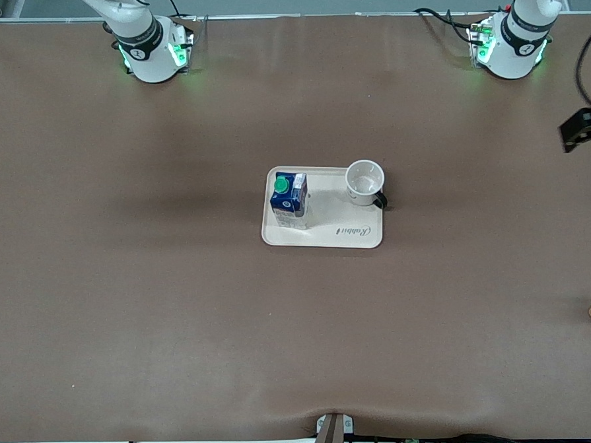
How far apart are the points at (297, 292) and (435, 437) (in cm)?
44.0
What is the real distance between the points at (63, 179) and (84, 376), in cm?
52.6
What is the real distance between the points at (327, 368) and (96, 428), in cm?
52.8
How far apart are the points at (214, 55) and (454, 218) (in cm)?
84.9
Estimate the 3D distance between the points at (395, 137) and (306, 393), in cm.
69.4
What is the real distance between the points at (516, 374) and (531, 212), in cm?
40.3
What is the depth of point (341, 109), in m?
1.231
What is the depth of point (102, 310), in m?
1.057
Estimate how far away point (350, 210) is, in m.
1.126
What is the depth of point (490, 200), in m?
1.133
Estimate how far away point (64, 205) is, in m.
1.154
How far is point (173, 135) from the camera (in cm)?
122.2
